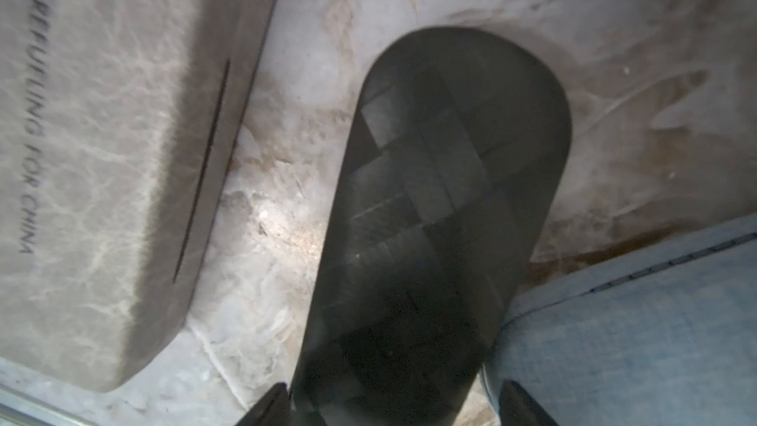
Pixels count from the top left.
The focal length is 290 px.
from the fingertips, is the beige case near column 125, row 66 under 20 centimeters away Yes.
